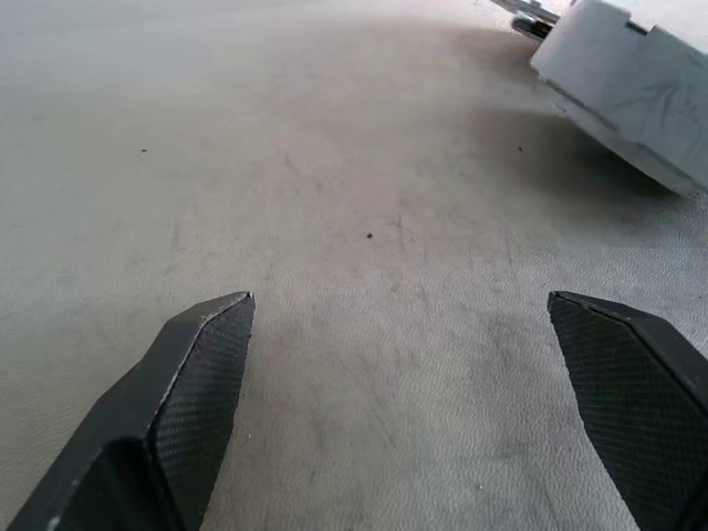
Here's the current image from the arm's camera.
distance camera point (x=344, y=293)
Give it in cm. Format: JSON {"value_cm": 9.5}
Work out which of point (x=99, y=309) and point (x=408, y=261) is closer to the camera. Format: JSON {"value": "point (x=99, y=309)"}
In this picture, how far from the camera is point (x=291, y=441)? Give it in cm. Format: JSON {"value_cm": 6.9}
